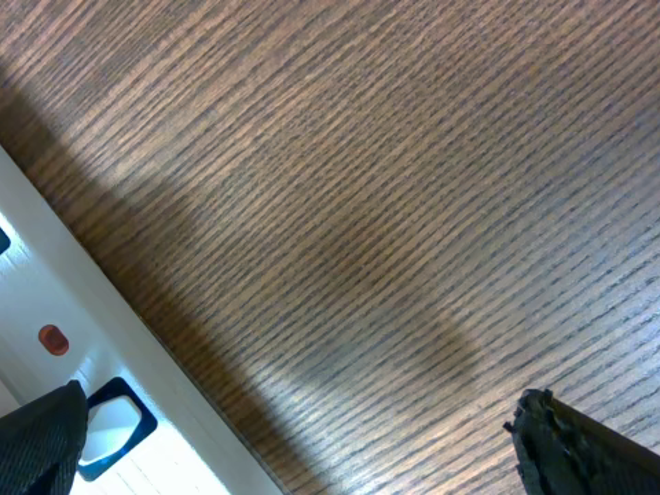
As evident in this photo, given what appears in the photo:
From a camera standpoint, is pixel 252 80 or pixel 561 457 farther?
pixel 252 80

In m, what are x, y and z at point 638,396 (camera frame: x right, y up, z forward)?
(0.072, -0.035, 0.109)

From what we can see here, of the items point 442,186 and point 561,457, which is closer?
point 561,457

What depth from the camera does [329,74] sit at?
0.104 meters

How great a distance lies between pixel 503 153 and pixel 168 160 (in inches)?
3.16

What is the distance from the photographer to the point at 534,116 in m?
0.101

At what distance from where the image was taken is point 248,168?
4.28 inches

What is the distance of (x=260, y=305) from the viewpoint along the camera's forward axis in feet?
0.372

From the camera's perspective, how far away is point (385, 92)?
103 millimetres

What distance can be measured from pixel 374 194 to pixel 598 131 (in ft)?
0.165

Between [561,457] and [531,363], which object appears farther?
[531,363]

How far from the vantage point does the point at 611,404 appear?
4.31 inches

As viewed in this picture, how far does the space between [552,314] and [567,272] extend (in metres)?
0.010

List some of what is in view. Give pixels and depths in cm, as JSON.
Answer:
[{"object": "socket", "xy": [3, 297], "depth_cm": 9.6}, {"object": "rocker switch", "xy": [113, 421], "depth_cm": 9.9}]

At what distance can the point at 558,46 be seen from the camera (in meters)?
0.099

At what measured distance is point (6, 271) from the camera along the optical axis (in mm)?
96

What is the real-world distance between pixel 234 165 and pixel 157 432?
0.066 m

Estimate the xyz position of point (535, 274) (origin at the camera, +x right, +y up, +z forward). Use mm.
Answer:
(47, -6, 106)
